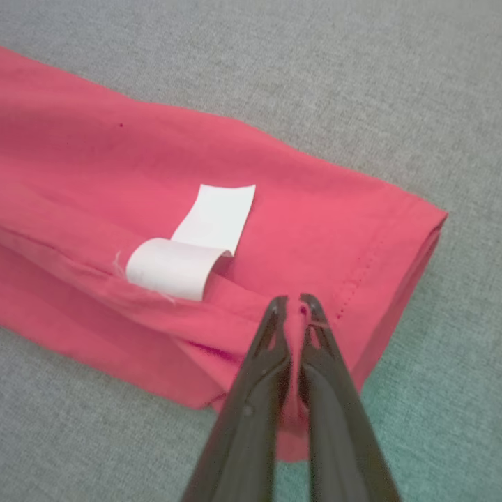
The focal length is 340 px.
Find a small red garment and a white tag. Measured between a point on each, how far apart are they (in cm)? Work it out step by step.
Small red garment: pixel (5, 182), depth ≈ 14.1 cm
White tag: pixel (172, 262), depth ≈ 11.3 cm
Offset in the image plane ≈ 8.8 cm
Depth offset = 14.1 - 11.3 = 2.8 cm
Straight-line distance = sqrt(offset in the image plane^2 + depth offset^2) = sqrt(8.8^2 + 2.8^2) = 9.2 cm
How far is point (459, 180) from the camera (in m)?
0.162
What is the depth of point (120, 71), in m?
0.190
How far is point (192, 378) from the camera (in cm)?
13.6
